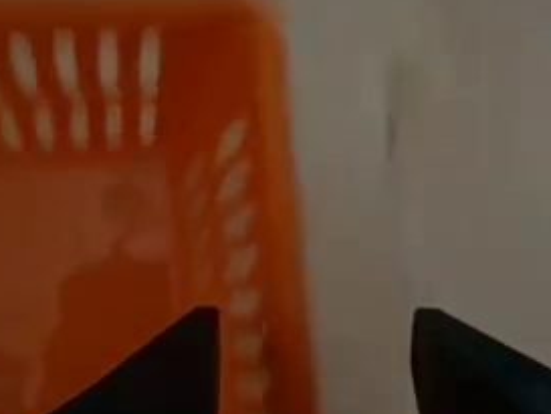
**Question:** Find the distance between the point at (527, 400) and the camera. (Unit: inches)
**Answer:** 2.8 inches or so.

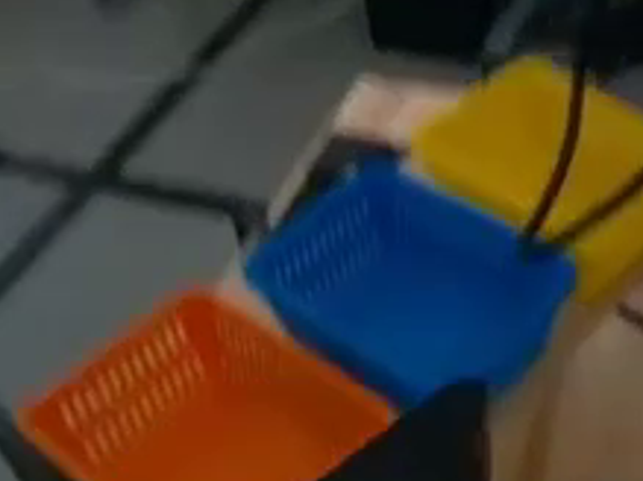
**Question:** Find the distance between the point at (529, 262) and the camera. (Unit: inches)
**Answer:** 20.4 inches or so.

